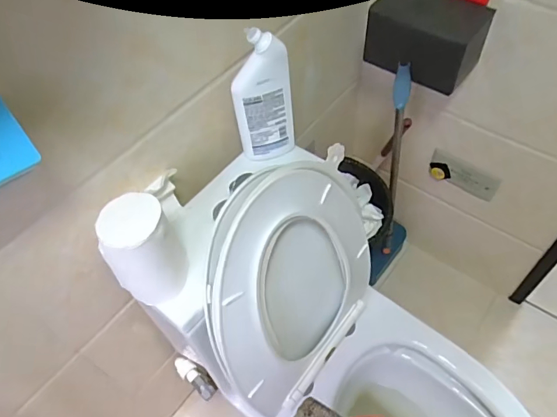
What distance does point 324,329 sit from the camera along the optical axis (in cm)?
85.6

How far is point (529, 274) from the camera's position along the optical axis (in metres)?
1.297

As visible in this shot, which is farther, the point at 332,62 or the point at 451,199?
the point at 451,199

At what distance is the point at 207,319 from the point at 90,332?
26.6 centimetres

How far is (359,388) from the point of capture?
3.164 ft

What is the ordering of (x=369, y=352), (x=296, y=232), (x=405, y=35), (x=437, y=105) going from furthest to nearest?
(x=437, y=105) → (x=369, y=352) → (x=405, y=35) → (x=296, y=232)

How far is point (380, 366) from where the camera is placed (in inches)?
37.71

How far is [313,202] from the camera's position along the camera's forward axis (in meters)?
0.702

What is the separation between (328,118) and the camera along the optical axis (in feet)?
3.643

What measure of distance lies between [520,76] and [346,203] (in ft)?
1.599

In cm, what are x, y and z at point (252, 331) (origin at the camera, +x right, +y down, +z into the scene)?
(-3.8, 17.9, 66.3)

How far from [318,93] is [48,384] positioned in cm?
76.3

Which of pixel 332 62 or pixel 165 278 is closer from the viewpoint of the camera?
pixel 165 278

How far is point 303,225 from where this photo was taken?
2.330 feet

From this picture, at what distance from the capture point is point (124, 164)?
0.638m

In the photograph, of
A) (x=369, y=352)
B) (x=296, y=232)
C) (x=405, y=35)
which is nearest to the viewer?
(x=296, y=232)

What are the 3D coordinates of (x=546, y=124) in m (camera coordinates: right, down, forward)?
(0.562, -0.176, 0.949)

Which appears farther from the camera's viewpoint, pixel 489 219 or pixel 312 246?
pixel 489 219

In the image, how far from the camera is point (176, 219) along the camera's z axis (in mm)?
716

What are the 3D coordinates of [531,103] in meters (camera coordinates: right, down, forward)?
(0.526, -0.219, 0.943)

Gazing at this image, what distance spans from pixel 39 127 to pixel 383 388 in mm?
830

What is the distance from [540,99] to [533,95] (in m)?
0.015

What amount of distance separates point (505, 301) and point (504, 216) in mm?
346
